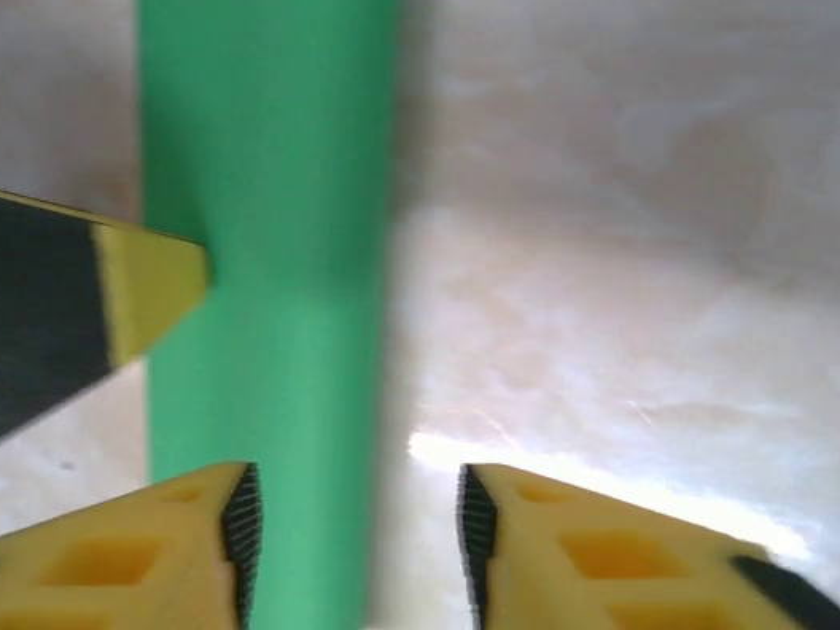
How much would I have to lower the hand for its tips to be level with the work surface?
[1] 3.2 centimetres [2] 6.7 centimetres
[2] 6.7 centimetres

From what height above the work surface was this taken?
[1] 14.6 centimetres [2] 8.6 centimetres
[1] 14.6 centimetres

